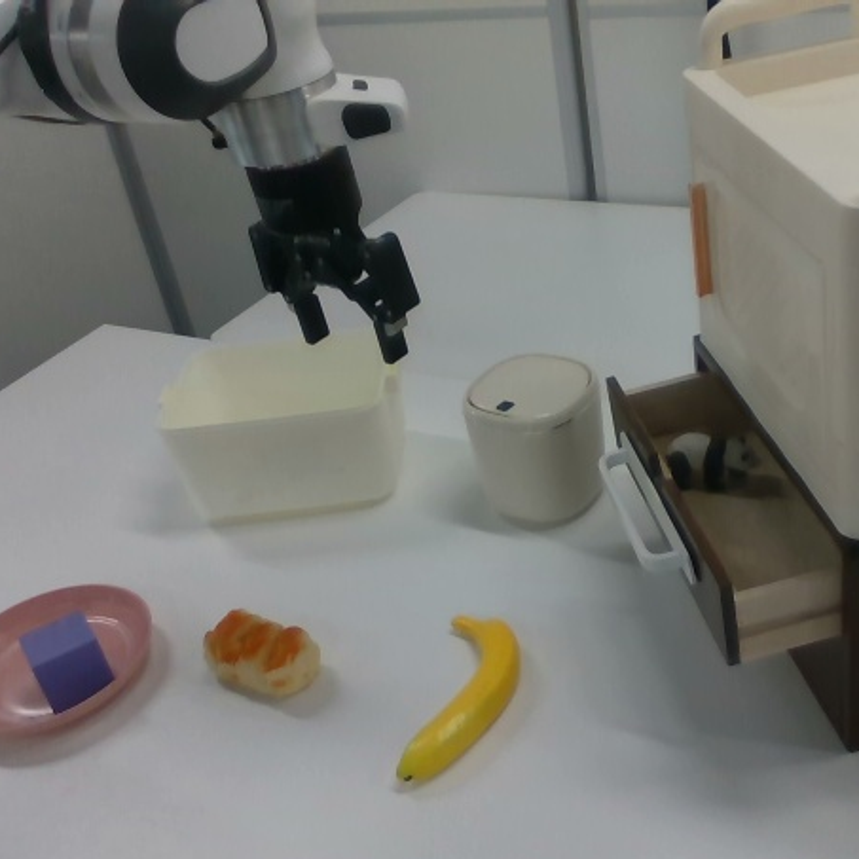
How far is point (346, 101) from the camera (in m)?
0.790
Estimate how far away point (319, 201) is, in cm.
82.1
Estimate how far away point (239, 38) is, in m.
0.708
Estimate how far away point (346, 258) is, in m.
0.850
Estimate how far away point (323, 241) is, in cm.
85.5
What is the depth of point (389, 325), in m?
0.869
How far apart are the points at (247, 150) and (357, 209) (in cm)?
9.0
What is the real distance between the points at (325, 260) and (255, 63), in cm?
16.7
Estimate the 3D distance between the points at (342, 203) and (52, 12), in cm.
22.1
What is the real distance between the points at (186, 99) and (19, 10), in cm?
12.3
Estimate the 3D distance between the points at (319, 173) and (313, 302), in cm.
14.7
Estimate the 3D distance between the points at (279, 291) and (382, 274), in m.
0.137
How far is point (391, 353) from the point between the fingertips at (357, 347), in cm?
5.0
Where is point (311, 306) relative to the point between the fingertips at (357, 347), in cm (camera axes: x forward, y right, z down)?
1.0, -3.9, -3.5
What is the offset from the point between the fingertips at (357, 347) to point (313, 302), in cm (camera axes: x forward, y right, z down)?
1.1, -3.7, -3.8
